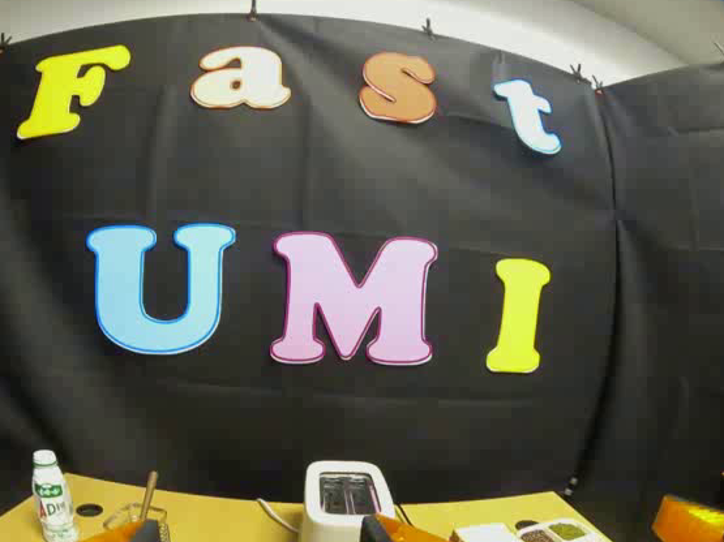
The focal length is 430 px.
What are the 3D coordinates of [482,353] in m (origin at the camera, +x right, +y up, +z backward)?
(0.301, -0.216, -0.980)

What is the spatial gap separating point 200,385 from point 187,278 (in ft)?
0.900

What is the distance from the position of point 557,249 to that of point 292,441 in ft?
2.936

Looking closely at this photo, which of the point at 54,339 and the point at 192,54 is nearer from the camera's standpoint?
the point at 54,339

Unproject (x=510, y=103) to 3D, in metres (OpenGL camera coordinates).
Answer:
(0.474, 0.578, -1.120)

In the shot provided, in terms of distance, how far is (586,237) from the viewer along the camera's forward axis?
3.660ft

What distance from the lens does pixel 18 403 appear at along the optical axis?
695 mm

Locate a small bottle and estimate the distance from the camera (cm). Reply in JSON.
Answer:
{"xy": [54, 499], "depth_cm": 42.1}

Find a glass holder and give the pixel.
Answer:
(158, 513)

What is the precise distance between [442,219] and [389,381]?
453mm

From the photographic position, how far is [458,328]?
3.196ft

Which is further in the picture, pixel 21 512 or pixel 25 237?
pixel 25 237

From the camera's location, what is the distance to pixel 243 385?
0.856m

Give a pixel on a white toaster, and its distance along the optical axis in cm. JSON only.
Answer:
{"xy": [346, 521], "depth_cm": 45.4}

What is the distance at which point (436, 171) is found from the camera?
3.367ft

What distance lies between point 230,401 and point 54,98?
1062mm

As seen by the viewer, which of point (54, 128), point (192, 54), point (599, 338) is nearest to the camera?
point (54, 128)

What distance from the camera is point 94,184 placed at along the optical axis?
839mm

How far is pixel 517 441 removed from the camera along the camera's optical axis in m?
0.972

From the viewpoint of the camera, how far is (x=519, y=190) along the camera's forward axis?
107.8 cm
